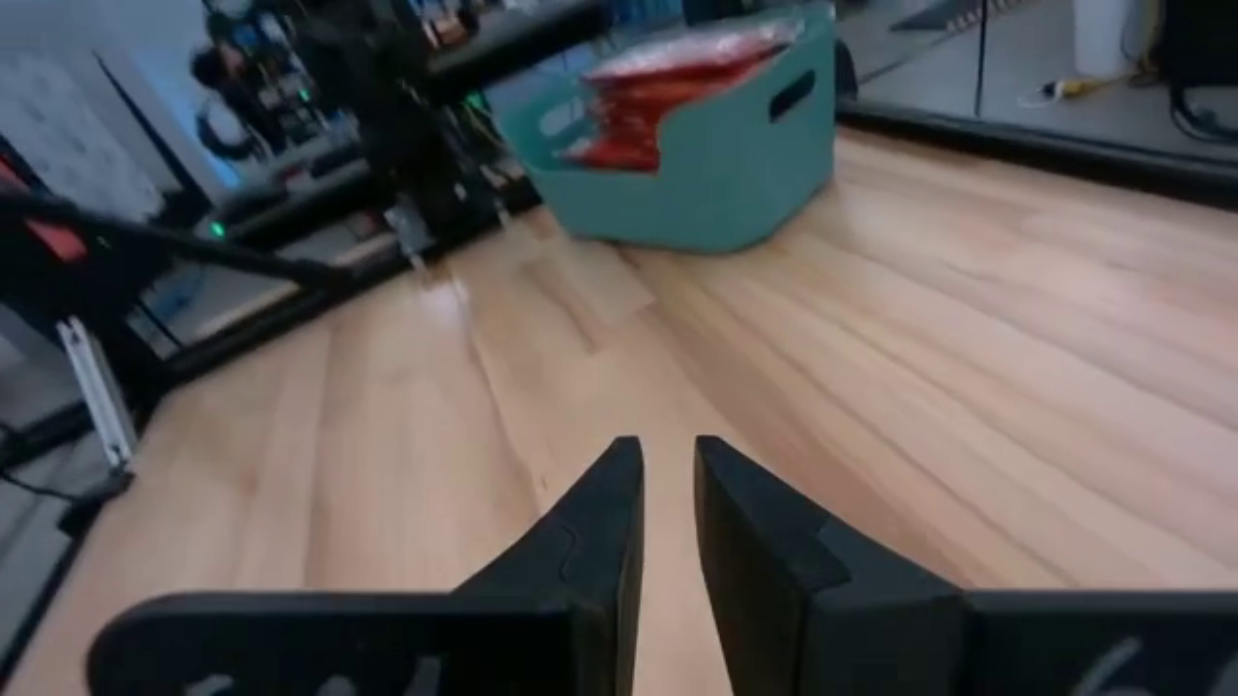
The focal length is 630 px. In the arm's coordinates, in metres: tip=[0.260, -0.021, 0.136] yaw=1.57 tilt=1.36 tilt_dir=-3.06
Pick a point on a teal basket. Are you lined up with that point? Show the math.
Teal basket: pixel (745, 142)
Spot straight below the gripper: below the picture
Error right in the picture ≈ 0.058 m
Error up in the picture ≈ 0.334 m
Picture right, in the arm's axes = (cos(yaw), sin(yaw)) = (cos(1.57), sin(1.57)) = (0.001, 1.000)
Picture up, in the arm's axes = (-sin(yaw), cos(yaw)) = (-1.000, 0.001)
Move = error right × picture right + error up × picture up = 0.058 × (0.001, 1.000) + 0.334 × (-1.000, 0.001) = (-0.334, 0.058) m
Goal = tip + move = (0.260, -0.021) + (-0.334, 0.058) = (-0.074, 0.037) m
Distance to move = √((-0.334)² + 0.058²) = 0.339 m
Lined up (within 0.02 m)? 0.339 ≥ 0.02, so no
